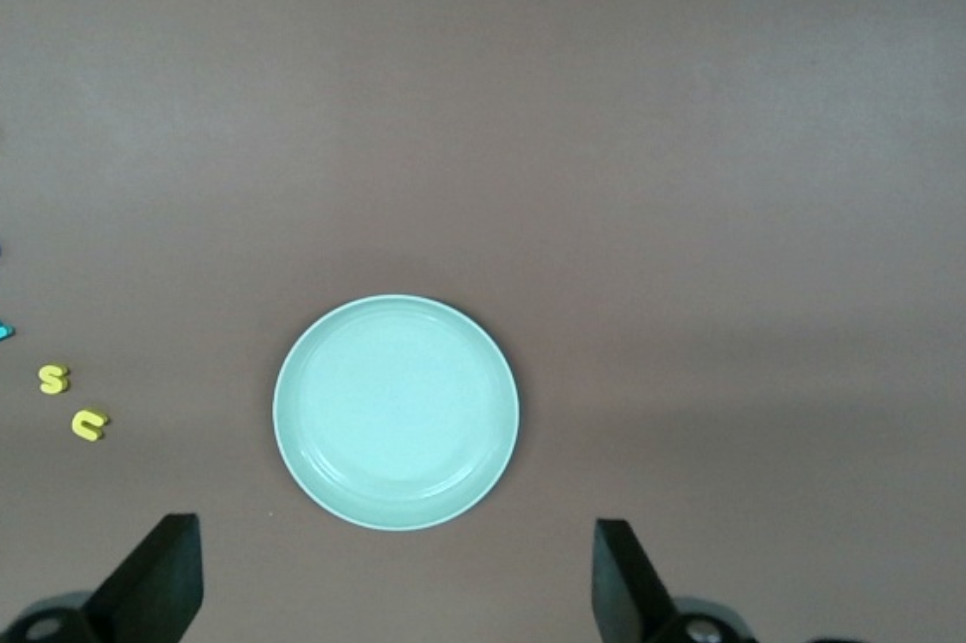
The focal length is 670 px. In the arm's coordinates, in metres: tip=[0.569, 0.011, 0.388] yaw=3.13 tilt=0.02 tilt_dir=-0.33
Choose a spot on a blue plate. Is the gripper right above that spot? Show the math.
Blue plate: pixel (395, 392)
Spot straight below the gripper: (440, 314)
Offset right in the image ≈ -0.038 m
Offset up in the image ≈ -0.067 m
Image right, in the arm's axes = (cos(yaw), sin(yaw)) = (cos(3.13), sin(3.13)) = (-1.000, 0.012)
Image up, in the arm's axes = (-sin(yaw), cos(yaw)) = (-0.012, -1.000)
Move = offset right · image right + offset up · image up = -0.038 · (-1.000, 0.012) + (-0.067) · (-0.012, -1.000) = (0.039, 0.067) m
Goal = tip + move = (0.569, 0.011) + (0.039, 0.067) = (0.608, 0.078) m
Distance to move = √(0.039² + 0.067²) = 0.078 m
Lined up (within 0.02 m)? 0.078 ≥ 0.02, so no
